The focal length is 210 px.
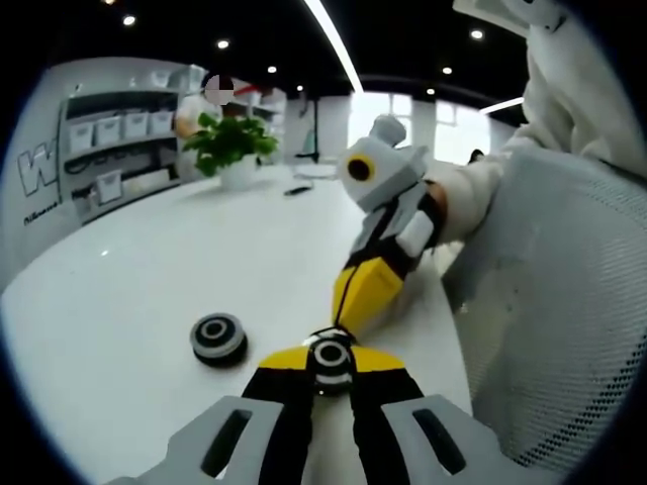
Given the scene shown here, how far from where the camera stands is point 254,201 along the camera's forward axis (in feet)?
1.799

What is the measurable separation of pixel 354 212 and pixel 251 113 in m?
3.489

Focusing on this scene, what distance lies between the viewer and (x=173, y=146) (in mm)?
2064

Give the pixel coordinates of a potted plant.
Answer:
(229, 142)

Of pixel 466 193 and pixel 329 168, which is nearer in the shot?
pixel 466 193

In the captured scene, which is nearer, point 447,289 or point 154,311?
point 154,311

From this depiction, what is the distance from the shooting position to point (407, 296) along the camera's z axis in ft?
0.666

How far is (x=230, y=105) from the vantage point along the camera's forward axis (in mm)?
2521

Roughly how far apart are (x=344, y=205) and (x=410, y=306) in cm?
36.2

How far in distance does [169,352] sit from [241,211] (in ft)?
1.270

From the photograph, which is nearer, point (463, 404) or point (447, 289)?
point (463, 404)

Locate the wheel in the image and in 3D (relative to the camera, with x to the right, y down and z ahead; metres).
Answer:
[332,357], at (0.003, 0.067, 0.119)

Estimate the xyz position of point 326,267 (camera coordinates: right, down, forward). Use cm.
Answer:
(-0.2, 2.4, 25.4)

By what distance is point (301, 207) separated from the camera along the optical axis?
48.5cm

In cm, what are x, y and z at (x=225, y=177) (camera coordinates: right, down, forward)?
(-37.3, -25.7, 70.0)

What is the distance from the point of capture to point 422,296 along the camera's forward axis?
20.2 cm

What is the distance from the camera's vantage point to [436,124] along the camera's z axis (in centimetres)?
405.7

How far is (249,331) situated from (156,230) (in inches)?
15.35

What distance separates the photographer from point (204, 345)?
0.387 feet
